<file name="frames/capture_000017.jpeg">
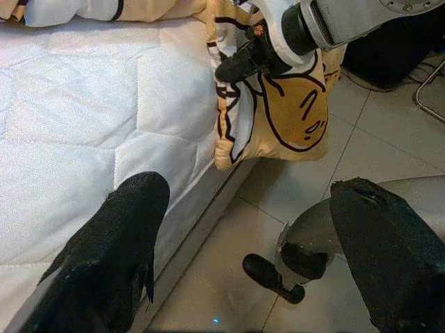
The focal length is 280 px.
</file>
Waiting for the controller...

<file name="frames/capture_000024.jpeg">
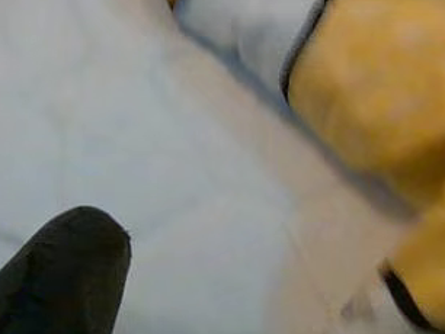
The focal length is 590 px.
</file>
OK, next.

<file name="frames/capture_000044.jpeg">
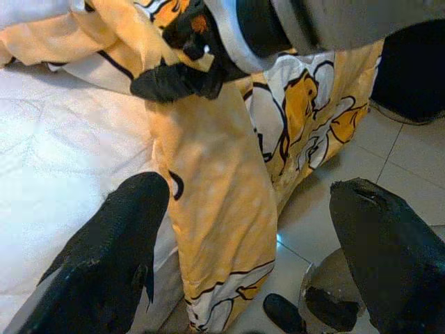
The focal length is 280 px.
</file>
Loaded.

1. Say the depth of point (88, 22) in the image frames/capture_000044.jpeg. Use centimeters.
25.8 centimetres
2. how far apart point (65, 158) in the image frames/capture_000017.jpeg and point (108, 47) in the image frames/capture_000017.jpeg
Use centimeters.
14.3 centimetres
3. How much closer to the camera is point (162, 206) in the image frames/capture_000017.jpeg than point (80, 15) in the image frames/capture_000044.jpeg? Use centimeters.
15.5 centimetres
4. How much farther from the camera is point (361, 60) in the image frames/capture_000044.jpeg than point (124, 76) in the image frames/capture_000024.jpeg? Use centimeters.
31.8 centimetres
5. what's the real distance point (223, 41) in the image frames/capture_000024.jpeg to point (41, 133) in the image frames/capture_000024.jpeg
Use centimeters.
10.8 centimetres
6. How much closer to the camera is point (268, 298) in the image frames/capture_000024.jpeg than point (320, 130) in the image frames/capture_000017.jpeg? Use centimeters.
19.9 centimetres
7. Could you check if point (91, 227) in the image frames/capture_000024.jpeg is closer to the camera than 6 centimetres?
no
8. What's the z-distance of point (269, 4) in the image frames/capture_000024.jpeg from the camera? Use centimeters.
28.9 centimetres
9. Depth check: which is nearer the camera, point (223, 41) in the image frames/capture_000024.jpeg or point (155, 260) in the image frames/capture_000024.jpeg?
point (155, 260) in the image frames/capture_000024.jpeg
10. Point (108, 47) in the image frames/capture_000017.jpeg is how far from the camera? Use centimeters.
31.8 centimetres
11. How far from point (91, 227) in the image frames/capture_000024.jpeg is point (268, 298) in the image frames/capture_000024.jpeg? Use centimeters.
17.6 centimetres
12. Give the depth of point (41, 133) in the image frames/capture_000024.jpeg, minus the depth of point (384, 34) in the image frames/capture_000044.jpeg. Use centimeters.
19.3 centimetres
